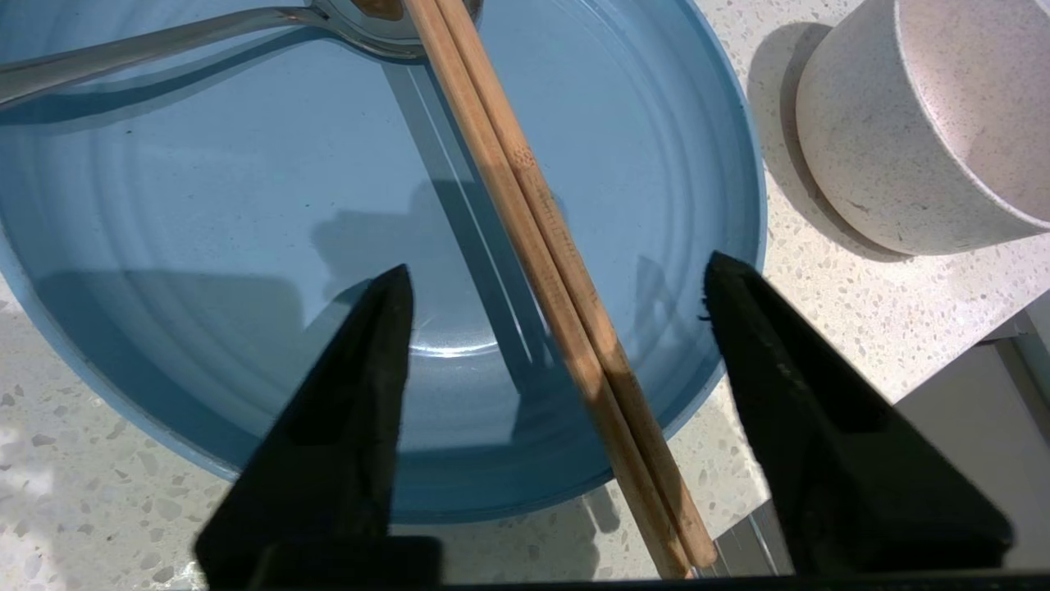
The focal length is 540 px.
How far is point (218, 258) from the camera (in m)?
0.130
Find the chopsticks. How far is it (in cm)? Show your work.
Pixel: (567, 329)
Opposite edges: (534, 294), (587, 270)
Apparent span = √((587 - 534)² + (294 - 270)²) = 58 px
Physical span ≈ 1.4 cm
Depth = focal length · physical span / apparent span = 540 · 1.4 / 58 = 13.0 cm
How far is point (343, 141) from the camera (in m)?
0.148
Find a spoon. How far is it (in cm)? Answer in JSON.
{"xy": [164, 44], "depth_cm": 12.8}
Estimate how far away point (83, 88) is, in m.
0.127
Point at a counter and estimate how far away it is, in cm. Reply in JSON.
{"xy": [82, 508], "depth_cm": 11.1}
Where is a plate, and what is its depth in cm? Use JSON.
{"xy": [205, 271], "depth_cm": 12.9}
